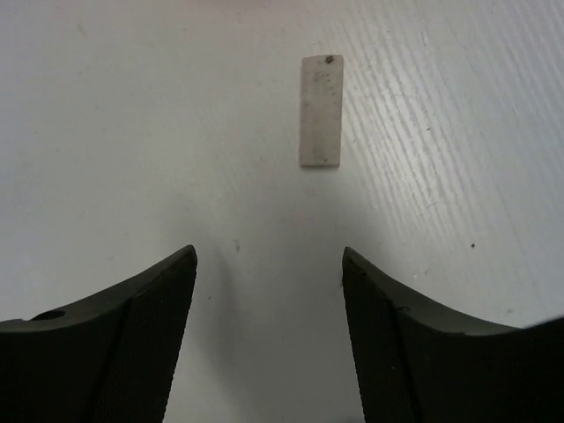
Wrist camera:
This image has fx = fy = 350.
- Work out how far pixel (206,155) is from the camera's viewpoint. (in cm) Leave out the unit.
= 19.9
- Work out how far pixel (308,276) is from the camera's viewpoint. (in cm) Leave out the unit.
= 19.2
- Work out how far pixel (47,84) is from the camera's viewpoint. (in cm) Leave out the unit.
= 21.6
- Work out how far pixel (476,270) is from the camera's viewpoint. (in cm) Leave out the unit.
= 17.4
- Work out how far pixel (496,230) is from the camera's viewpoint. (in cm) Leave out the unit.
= 17.1
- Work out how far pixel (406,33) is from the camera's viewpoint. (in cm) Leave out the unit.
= 17.1
